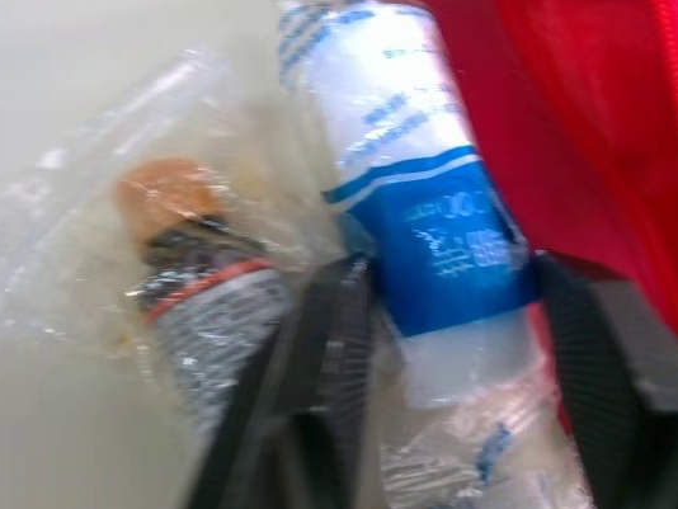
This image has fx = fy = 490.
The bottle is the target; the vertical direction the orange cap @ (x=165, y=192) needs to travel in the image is down.
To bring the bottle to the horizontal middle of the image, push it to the right.
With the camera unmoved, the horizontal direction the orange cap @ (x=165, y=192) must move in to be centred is right.
